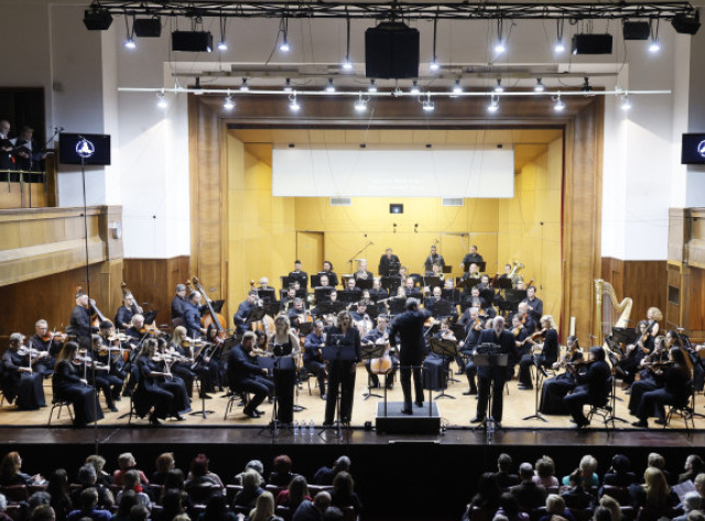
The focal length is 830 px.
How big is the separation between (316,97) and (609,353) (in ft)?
24.0

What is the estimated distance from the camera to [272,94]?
15.7 meters

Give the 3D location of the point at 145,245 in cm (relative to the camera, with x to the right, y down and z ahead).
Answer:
(-372, -28, 1522)

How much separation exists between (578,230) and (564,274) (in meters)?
0.98

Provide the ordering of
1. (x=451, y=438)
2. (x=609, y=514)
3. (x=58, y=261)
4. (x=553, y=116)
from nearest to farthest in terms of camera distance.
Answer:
(x=609, y=514)
(x=451, y=438)
(x=58, y=261)
(x=553, y=116)

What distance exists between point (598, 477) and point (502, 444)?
1111mm

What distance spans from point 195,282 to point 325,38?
16.1 ft

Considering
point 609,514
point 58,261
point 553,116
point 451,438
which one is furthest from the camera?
point 553,116

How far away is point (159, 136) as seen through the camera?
49.7ft

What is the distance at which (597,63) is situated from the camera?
1454 centimetres

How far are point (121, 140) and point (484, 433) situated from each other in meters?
9.10

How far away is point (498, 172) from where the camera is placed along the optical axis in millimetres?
16350

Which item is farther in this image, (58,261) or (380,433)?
(58,261)

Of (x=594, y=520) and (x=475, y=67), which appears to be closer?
(x=594, y=520)

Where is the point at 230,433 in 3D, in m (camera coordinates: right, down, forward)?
(-1.39, 1.98, 9.61)

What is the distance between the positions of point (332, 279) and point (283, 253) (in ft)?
8.66

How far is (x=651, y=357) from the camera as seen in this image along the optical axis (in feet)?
34.7

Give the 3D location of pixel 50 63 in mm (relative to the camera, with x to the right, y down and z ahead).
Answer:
(-5224, -3417, 14667)

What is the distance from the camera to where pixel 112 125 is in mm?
15061

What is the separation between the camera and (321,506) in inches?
267

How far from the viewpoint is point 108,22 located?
39.8 ft

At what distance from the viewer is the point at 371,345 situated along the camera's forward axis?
10279 millimetres

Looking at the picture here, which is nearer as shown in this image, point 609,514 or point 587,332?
point 609,514
